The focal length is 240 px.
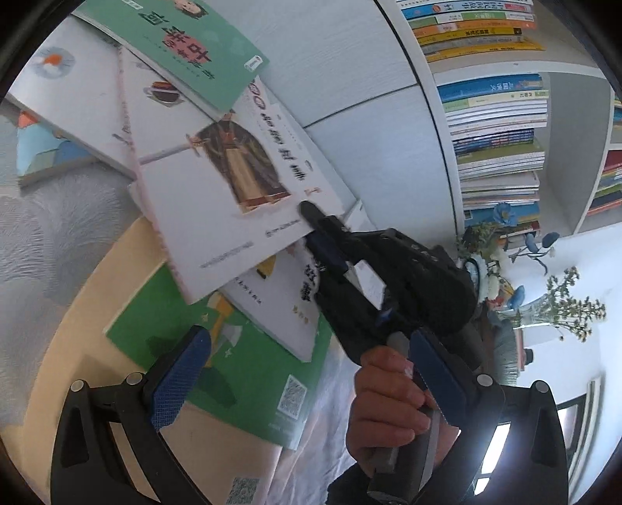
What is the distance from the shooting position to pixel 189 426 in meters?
0.093

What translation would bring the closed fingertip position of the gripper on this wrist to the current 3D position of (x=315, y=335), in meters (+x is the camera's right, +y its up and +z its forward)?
(0.006, -0.032, 0.072)

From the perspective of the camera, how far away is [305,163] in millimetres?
244

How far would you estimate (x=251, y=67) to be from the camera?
0.594ft

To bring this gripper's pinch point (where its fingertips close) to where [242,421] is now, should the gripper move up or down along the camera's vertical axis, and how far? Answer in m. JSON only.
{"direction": "down", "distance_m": 0.065}

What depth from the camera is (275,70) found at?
0.706ft

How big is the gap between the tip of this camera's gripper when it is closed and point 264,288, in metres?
0.039

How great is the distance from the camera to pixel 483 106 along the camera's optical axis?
227 millimetres

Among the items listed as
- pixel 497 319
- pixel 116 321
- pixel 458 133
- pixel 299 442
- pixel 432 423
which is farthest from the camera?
pixel 497 319

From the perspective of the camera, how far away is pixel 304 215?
0.174 metres

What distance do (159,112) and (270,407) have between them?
203 mm

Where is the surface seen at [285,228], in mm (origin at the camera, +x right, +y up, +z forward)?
(-16, 21, 159)

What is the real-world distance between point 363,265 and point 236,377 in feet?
0.876

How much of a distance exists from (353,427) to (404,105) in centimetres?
33.0

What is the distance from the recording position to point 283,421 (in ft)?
0.482

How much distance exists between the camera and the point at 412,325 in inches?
5.55

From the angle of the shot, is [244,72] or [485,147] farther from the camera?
[485,147]

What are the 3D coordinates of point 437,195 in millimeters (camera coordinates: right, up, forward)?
(229, 114, 368)

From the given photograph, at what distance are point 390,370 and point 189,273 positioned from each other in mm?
122

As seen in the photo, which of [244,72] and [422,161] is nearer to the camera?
[244,72]

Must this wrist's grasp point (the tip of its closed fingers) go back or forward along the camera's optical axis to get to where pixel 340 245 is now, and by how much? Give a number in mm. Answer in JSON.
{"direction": "forward", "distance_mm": 31}

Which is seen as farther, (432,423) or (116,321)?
(432,423)

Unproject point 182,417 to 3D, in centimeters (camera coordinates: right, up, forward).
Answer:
(-6.6, -8.1, 9.1)

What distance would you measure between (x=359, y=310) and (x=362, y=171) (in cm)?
25.9

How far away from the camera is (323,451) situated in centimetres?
19.1

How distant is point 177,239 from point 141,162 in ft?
0.154

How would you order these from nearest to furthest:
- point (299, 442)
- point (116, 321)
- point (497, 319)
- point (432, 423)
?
point (116, 321), point (432, 423), point (299, 442), point (497, 319)
